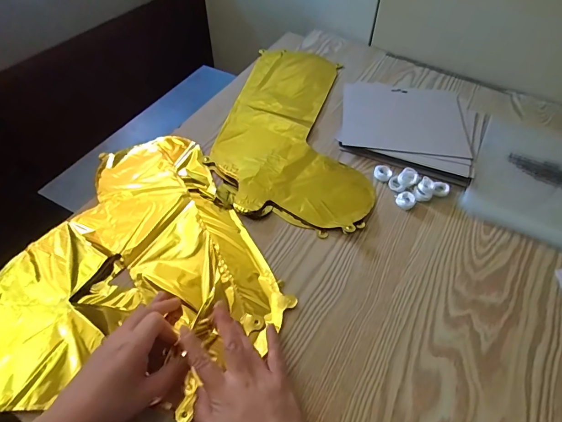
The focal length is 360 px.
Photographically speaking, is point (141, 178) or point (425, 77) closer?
point (141, 178)

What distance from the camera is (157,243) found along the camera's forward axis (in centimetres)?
45.1

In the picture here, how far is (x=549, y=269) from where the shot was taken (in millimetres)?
444

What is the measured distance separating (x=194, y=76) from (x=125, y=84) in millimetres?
557

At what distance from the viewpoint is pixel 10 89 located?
2.741 feet

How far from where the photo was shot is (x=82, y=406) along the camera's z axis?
11.31 inches

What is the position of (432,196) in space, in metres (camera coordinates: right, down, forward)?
(0.213, -0.021, 0.508)

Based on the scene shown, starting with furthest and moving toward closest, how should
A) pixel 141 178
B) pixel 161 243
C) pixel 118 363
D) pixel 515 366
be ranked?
1. pixel 141 178
2. pixel 161 243
3. pixel 515 366
4. pixel 118 363

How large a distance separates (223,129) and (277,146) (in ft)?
0.325

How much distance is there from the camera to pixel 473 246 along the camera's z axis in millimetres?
462

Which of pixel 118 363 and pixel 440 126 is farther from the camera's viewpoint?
pixel 440 126

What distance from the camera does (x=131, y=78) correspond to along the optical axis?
45.93 inches

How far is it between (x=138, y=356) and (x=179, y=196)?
230mm

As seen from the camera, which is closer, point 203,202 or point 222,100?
point 203,202

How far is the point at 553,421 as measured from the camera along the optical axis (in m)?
0.339

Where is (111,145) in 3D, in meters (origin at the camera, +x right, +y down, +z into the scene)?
(-0.276, -0.107, 0.589)

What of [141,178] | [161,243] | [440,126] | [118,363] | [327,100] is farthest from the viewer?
[327,100]

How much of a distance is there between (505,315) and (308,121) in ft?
1.311

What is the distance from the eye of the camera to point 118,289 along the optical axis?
415 mm

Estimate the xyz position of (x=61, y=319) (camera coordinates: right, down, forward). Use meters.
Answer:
(-0.233, 0.115, 0.386)

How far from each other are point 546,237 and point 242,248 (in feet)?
1.306

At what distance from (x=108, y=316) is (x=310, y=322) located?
215 millimetres

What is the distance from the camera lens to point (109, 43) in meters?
1.016
